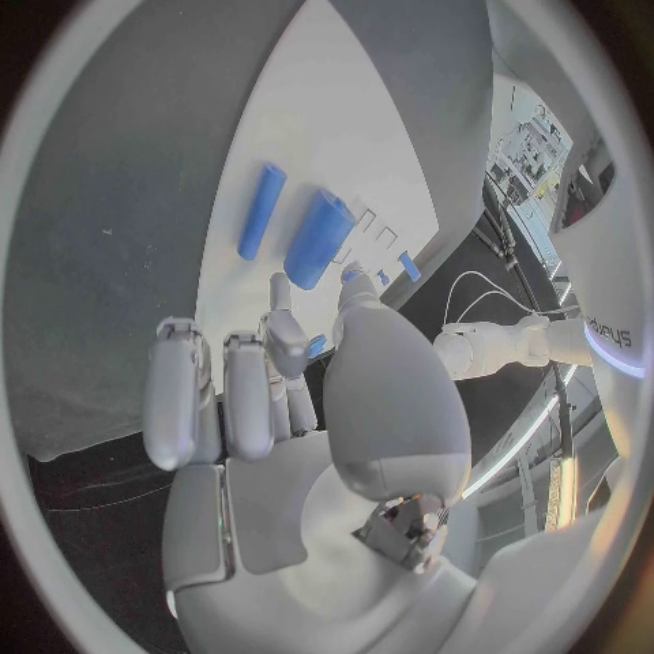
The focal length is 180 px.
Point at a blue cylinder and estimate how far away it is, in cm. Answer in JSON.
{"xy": [327, 224], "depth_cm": 11.3}
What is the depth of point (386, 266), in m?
0.288
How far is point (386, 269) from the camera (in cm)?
29.7
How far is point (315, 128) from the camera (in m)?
0.084
